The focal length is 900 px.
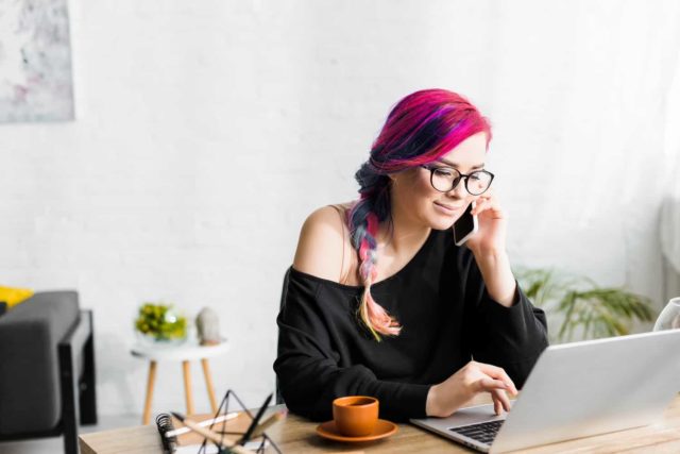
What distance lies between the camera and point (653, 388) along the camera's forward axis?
4.32 ft

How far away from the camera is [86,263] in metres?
3.76

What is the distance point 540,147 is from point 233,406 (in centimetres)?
174

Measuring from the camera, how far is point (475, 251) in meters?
1.75

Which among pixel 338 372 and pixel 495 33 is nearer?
pixel 338 372

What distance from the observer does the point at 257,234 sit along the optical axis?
3832 mm

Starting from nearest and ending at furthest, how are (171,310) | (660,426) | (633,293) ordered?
(660,426)
(171,310)
(633,293)

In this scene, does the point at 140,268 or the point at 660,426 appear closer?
the point at 660,426

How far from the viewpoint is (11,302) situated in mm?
3391

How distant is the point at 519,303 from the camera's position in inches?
67.7

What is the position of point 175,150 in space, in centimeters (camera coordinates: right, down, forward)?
(-69, -32, 376)

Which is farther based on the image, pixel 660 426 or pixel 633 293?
pixel 633 293

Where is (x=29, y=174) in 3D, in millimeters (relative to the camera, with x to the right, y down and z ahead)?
(-1281, -215, 3711)

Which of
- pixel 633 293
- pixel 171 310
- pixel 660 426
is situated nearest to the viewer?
pixel 660 426

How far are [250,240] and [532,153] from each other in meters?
1.30

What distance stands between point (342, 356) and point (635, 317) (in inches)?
105

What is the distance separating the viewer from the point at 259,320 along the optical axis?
387cm

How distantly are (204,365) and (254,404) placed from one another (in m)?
0.42

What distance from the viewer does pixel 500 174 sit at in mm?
3982

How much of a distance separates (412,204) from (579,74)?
8.28ft

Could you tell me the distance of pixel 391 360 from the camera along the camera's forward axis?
1737 mm

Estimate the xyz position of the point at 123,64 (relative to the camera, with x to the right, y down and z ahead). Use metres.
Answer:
(-0.89, -0.67, 3.71)

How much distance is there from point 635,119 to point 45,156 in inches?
101
